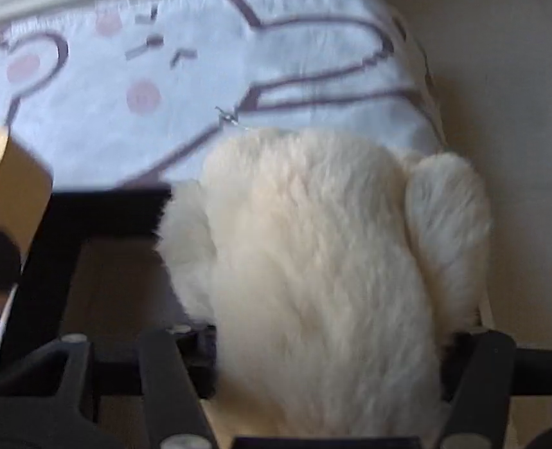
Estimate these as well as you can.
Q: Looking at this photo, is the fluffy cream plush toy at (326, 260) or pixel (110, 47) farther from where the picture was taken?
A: pixel (110, 47)
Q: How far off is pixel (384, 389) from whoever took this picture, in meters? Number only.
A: 0.085
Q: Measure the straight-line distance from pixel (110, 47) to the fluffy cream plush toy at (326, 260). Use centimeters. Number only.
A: 40.3
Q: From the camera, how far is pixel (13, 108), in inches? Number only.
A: 15.4
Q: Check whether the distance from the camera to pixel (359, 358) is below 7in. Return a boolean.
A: True
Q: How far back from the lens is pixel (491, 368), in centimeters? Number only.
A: 7.6
